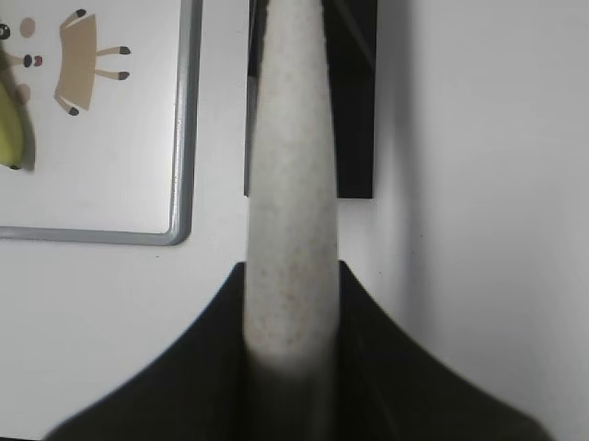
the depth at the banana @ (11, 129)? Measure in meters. 0.275 metres
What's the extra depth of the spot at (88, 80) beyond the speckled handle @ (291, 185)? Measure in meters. 0.199 metres
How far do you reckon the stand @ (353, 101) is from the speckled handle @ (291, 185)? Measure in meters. 0.196 metres
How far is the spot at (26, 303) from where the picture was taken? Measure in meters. 0.294 metres
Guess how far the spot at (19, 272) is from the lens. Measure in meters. 0.294 metres
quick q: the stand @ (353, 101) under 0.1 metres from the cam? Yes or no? no
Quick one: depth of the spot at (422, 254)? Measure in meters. 0.270 metres
